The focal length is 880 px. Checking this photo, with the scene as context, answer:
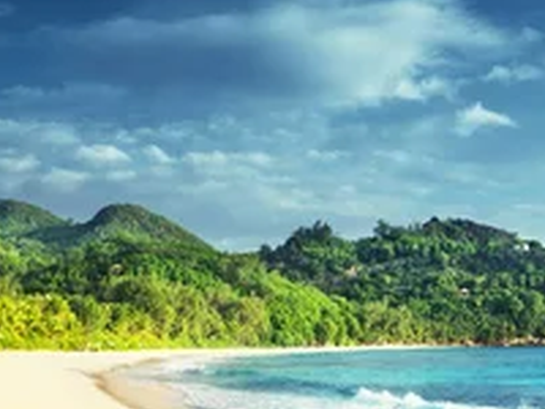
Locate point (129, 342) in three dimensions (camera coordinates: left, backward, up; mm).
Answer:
(12521, -76100, -11748)

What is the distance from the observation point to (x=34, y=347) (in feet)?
181

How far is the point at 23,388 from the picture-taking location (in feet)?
77.5

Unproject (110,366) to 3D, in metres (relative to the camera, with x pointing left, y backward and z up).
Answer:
(8.54, -45.92, -8.36)

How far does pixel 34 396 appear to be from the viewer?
69.3ft

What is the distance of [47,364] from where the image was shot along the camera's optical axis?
40.8m

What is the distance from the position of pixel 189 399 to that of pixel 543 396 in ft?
45.9

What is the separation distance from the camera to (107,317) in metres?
80.2

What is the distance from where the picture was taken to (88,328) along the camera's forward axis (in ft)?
241

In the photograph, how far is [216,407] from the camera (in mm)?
22610

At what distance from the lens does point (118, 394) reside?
25970 mm

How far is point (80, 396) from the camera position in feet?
75.1

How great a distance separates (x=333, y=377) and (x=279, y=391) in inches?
582

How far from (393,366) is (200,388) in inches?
1427

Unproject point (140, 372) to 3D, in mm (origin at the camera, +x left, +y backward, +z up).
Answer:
(6510, -42896, -8017)
